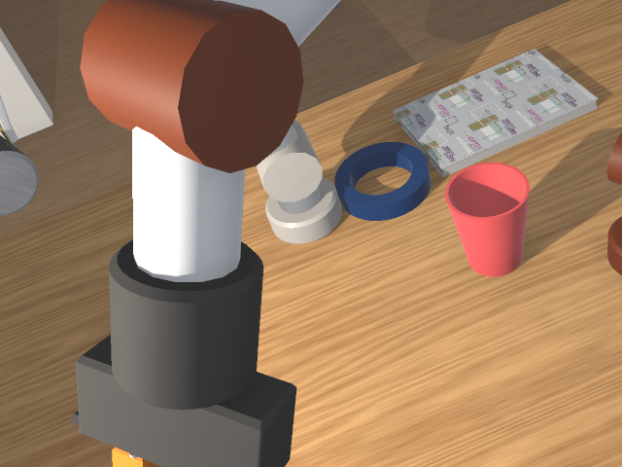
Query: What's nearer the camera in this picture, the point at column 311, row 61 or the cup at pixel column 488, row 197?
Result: the cup at pixel column 488, row 197
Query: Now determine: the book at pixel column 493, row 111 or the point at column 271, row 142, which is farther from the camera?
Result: the book at pixel column 493, row 111
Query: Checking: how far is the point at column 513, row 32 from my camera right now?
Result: 1.043 metres
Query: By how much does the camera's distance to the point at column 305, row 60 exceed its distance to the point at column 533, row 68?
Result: 1.425 metres
